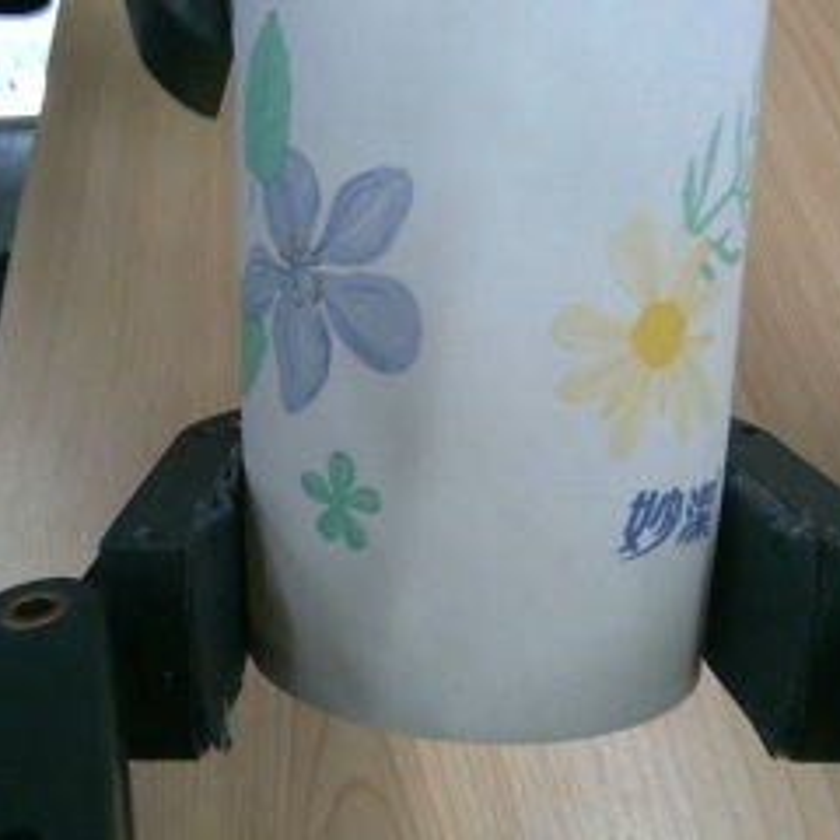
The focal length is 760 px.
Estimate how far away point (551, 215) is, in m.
0.067
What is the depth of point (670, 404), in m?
0.074
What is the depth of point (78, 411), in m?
0.223
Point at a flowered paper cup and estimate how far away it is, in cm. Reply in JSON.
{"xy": [498, 148], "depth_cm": 6.5}
